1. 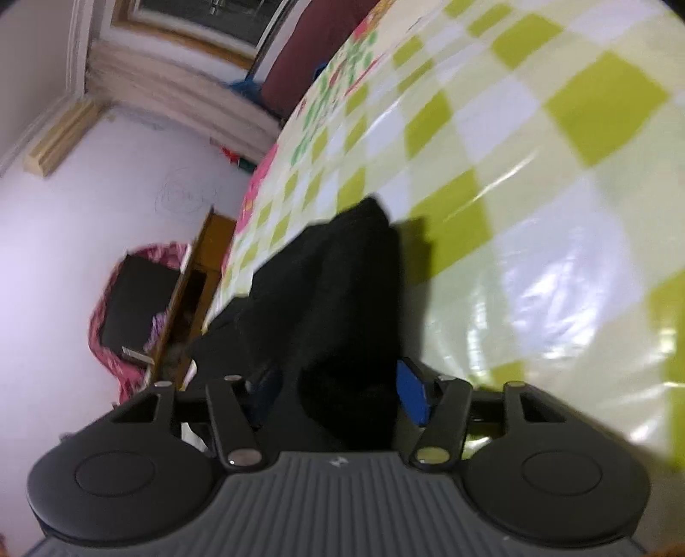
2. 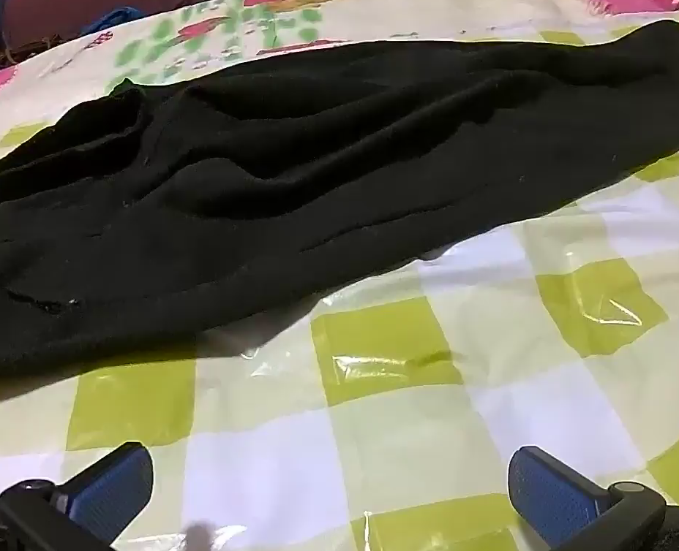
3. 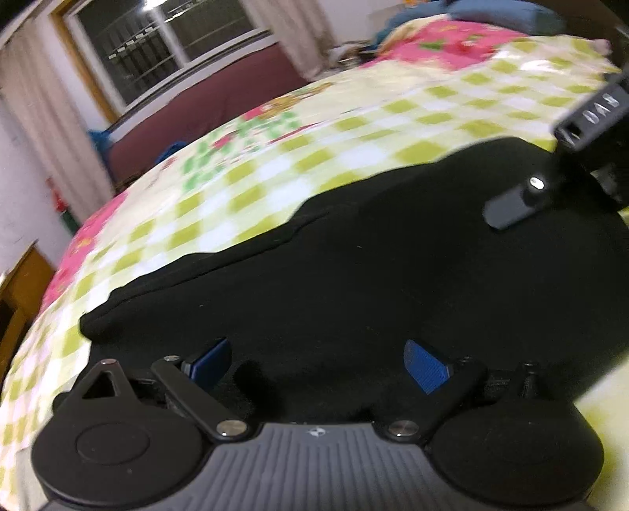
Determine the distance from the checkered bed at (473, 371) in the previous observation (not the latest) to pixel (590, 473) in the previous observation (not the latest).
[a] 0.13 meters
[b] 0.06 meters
[b] 0.06 meters
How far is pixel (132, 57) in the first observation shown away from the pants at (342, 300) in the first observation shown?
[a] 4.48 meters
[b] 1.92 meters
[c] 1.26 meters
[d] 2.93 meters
[d] 2.93 meters
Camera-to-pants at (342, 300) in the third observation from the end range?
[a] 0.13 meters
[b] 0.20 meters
[a] 0.13 meters
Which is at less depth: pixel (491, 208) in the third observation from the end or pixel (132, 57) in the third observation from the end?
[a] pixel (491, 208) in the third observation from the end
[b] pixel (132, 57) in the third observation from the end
[a] pixel (491, 208) in the third observation from the end
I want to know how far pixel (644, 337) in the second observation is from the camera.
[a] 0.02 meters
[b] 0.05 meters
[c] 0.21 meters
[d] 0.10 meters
[c] 0.21 meters
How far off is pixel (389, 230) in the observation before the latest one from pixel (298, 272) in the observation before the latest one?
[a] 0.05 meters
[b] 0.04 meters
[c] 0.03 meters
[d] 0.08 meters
[a] 0.05 meters
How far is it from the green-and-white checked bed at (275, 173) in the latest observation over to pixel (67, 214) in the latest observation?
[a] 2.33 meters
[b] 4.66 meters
[a] 2.33 meters
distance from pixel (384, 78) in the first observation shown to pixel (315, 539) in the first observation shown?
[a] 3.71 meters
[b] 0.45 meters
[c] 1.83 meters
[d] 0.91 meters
[b] 0.45 meters
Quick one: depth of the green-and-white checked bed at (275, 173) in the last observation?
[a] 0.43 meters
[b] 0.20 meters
[a] 0.43 meters
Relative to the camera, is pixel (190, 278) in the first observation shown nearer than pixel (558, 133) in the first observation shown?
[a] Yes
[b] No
[b] No
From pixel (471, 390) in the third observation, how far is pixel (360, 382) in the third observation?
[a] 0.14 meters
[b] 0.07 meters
[b] 0.07 meters
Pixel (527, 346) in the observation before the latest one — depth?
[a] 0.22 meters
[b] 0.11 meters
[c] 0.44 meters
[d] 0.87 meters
[a] 0.22 meters
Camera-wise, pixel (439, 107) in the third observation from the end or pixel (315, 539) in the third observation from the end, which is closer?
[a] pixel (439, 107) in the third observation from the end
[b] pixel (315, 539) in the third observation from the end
[b] pixel (315, 539) in the third observation from the end
